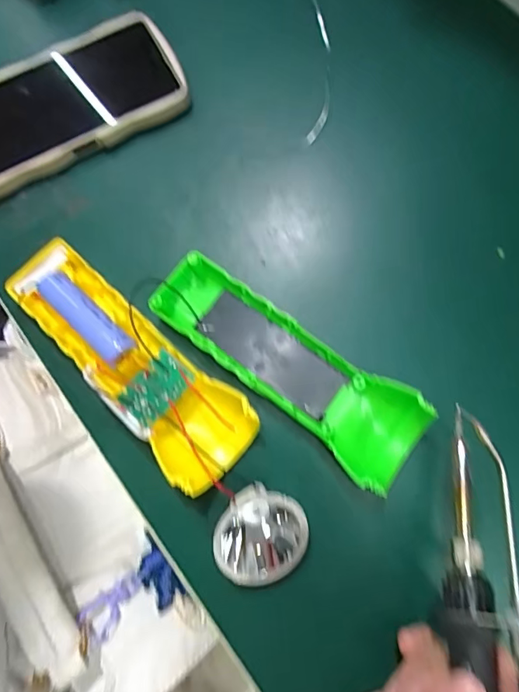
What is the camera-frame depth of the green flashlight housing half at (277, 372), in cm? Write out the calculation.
Opposite edges: (179, 261), (410, 455)
Real span across the line of sight: about 16.4 cm
Span in the image = sqrt((410 - 179)^2 + (455 - 261)^2) = 302 px
Focal length: about 450 px
Depth = focal length * real span / span in the image = 450 * 16.4 / 302 = 24.4 cm
